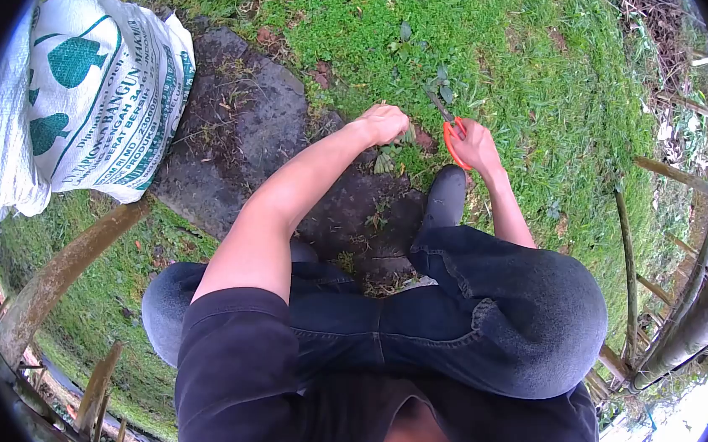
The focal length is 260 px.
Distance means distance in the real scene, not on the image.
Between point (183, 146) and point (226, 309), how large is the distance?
0.434m

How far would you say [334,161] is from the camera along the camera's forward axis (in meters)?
0.354

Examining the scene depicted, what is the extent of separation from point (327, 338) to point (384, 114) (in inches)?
15.44

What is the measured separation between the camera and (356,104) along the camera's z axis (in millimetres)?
516

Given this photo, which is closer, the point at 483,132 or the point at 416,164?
the point at 483,132

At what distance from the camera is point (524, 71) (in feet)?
1.825

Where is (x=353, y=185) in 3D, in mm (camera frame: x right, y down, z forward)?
(-2, -73, 537)

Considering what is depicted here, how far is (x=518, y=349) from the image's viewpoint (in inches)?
5.64

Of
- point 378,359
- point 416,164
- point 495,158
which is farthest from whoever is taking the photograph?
point 416,164

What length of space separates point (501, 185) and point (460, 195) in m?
0.163

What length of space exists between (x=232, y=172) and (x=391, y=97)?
0.373 metres

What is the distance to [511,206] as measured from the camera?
36.7cm

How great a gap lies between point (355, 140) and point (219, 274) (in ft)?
0.932

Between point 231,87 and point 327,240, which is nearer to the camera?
point 231,87

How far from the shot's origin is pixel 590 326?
0.391 feet

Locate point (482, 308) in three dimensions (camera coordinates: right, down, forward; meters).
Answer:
(0.107, 0.073, 0.188)

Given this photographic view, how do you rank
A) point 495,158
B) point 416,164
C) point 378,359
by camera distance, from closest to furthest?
1. point 378,359
2. point 495,158
3. point 416,164

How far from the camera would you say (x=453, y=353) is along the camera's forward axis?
23.3cm

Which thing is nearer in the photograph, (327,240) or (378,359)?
(378,359)

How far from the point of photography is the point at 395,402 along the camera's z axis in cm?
20.5

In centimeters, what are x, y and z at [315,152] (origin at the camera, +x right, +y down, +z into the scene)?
(-5.2, -9.2, 33.6)

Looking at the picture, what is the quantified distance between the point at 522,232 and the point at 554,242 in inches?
26.08

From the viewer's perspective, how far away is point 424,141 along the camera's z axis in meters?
0.582
